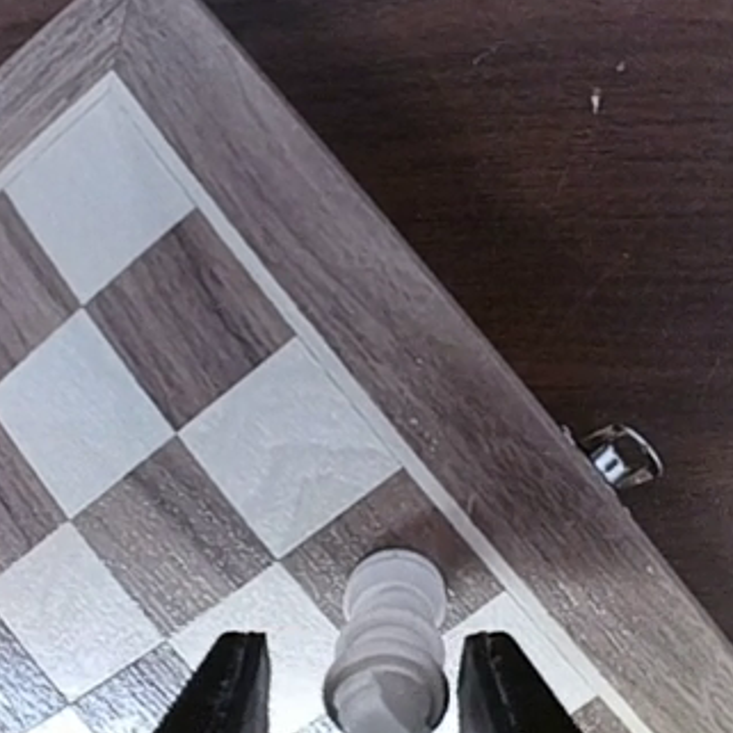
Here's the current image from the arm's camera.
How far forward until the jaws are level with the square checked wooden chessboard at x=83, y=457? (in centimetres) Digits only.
5.1

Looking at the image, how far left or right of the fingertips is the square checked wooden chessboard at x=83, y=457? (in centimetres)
left: 5.4

